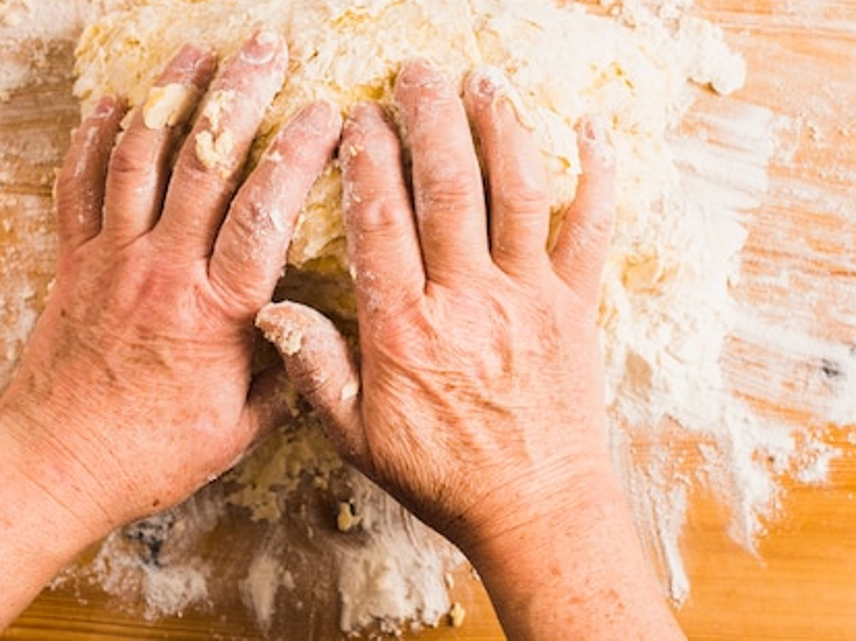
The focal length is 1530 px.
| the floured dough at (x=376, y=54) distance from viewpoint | 53.2cm |
